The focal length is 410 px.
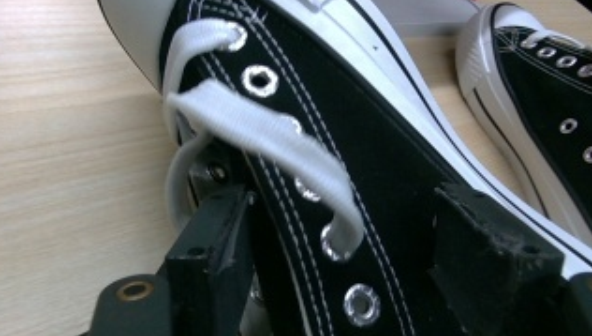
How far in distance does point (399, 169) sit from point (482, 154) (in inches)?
7.09

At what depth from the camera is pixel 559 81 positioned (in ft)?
0.738

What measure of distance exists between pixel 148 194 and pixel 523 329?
140mm

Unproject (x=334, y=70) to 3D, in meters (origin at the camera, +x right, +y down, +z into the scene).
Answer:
(0.010, -0.024, 0.101)

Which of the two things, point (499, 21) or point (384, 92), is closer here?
point (384, 92)

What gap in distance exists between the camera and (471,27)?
11.72 inches

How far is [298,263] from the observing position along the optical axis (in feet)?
0.298

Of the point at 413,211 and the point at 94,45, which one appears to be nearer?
the point at 413,211

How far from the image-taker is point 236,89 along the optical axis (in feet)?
0.328

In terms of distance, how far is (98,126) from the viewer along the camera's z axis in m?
0.178

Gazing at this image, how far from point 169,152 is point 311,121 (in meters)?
0.102

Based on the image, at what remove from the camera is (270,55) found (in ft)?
0.332

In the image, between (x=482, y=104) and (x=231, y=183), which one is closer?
(x=231, y=183)

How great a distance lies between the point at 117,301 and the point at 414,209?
0.067 metres

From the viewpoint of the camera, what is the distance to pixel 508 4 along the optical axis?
0.989ft

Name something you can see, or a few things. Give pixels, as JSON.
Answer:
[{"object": "white lace", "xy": [253, 134]}]

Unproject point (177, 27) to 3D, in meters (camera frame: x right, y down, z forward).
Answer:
(-0.030, -0.035, 0.105)

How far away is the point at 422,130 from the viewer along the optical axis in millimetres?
102
